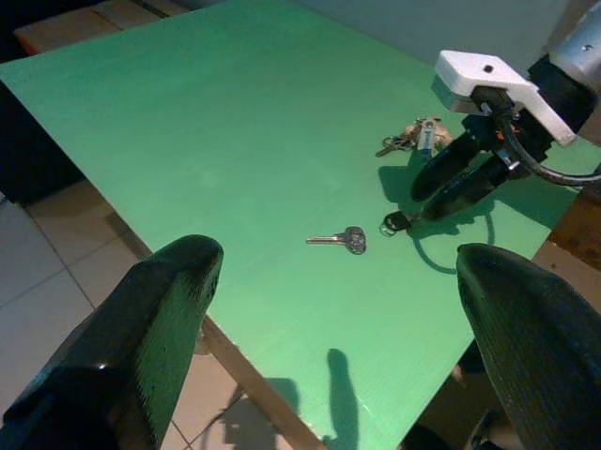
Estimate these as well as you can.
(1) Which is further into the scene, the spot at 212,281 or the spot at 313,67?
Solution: spot at 313,67
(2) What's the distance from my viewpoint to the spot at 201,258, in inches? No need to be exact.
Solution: 3
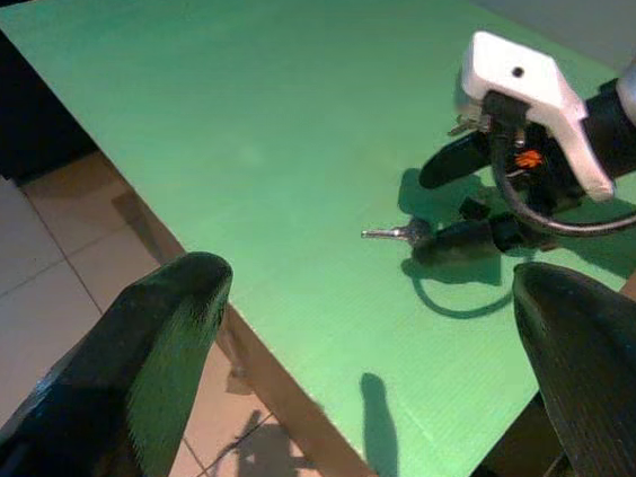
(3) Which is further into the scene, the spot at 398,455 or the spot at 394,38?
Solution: spot at 394,38
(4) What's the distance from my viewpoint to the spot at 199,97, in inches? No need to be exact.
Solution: 16
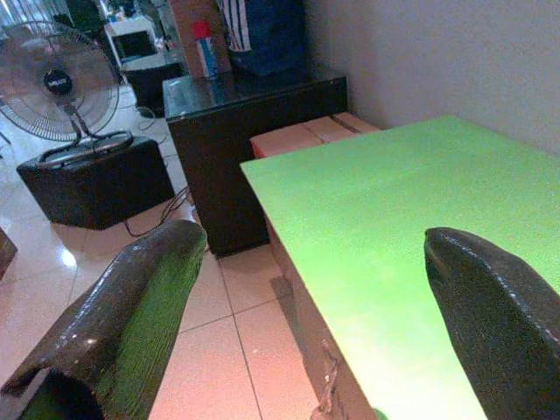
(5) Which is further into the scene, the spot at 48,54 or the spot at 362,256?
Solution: spot at 48,54
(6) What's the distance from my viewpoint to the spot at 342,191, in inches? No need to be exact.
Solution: 21
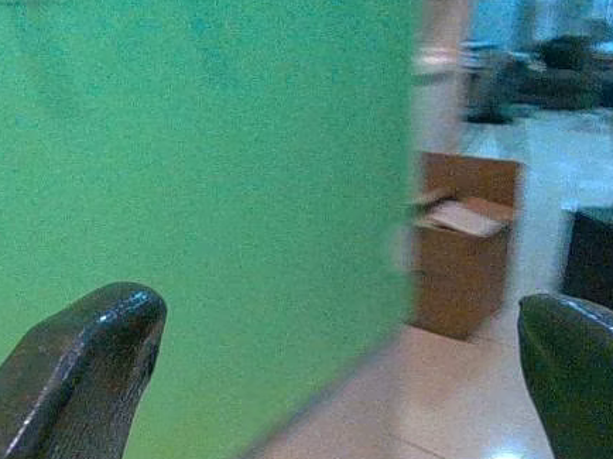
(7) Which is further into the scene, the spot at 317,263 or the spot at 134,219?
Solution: spot at 317,263
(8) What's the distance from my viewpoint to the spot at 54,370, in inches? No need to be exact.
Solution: 3
